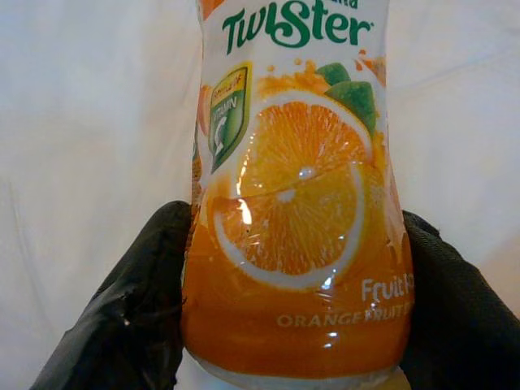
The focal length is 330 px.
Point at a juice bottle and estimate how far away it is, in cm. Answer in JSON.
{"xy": [296, 203], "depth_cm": 6.2}
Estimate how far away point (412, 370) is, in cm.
6.8
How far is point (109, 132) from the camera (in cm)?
12.7
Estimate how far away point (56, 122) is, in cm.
12.8
